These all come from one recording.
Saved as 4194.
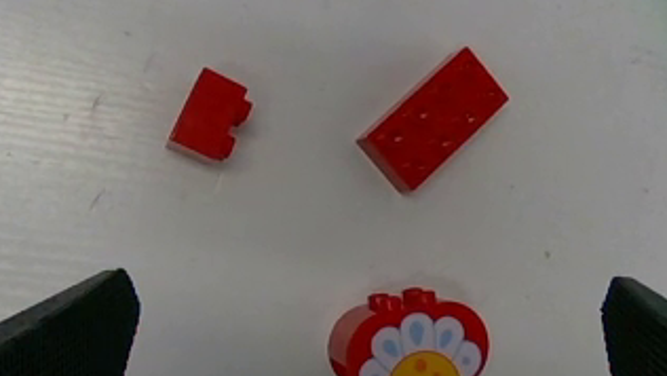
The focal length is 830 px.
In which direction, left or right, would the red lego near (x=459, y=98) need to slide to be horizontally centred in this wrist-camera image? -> left
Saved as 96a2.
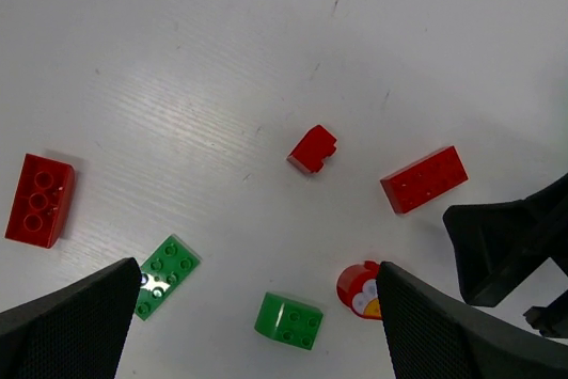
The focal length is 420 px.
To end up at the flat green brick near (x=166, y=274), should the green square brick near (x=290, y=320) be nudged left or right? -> left
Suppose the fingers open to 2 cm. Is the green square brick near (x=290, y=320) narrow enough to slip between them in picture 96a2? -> Nope.
